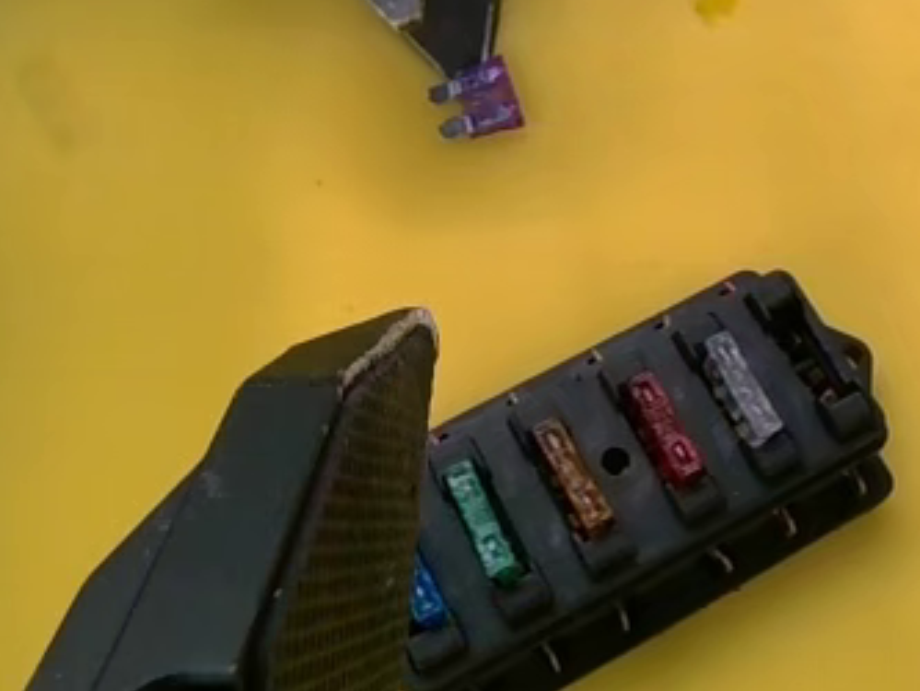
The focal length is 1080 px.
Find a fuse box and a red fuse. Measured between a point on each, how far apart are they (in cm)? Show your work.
Fuse box: pixel (609, 496), depth ≈ 18.2 cm
Red fuse: pixel (678, 460), depth ≈ 17.8 cm
Difference in the image plane ≈ 1.3 cm
Depth difference = 18.2 − 17.8 = 0.4 cm
Total distance = √(difference in the image plane² + depth difference²) = √(1.3² + 0.4²) = 1.4 cm
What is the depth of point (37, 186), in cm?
22.6
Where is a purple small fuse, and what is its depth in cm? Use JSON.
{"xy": [487, 100], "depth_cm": 22.9}
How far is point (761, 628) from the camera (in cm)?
19.0
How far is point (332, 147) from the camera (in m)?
0.228
